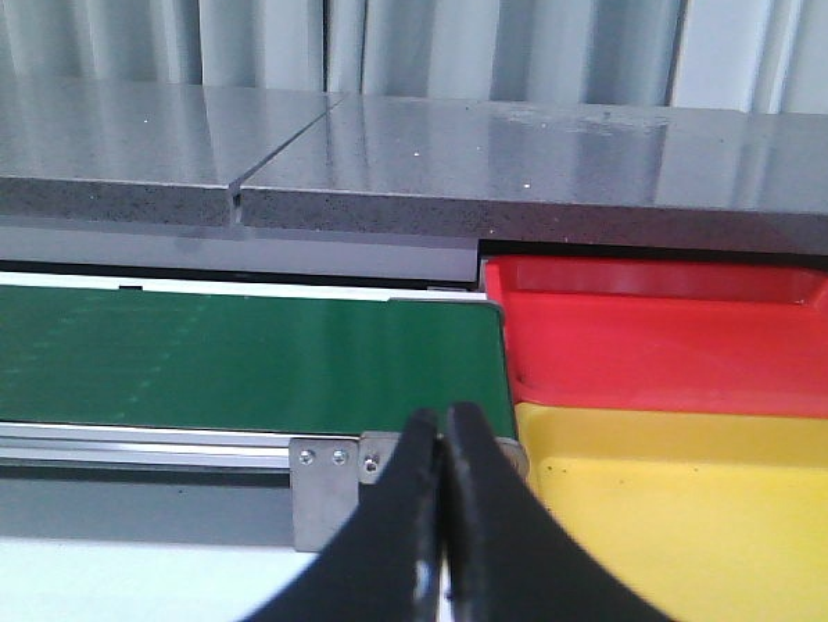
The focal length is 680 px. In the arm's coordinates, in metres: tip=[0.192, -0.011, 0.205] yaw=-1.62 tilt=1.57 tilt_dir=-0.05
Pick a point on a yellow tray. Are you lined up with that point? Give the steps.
Yellow tray: pixel (723, 513)
Spot straight below the gripper: below the picture
Error right in the picture ≈ 0.149 m
Error up in the picture ≈ 0.214 m
Picture right, in the arm's axes = (cos(yaw), sin(yaw)) = (cos(-1.62), sin(-1.62)) = (-0.049, -0.999)
Picture up, in the arm's axes = (-sin(yaw), cos(yaw)) = (0.999, -0.049)
Move = error right * picture right + error up * picture up = 0.149 * (-0.049, -0.999) + 0.214 * (0.999, -0.049) = (0.206, -0.159) m
New position = tip + move = (0.192, -0.011) + (0.206, -0.159) = (0.398, -0.170) m
Length of the move = sqrt(0.206^2 + (-0.159)^2) = 0.260 m
Lined up (within 0.02 m)? 0.260 >= 0.02, so no
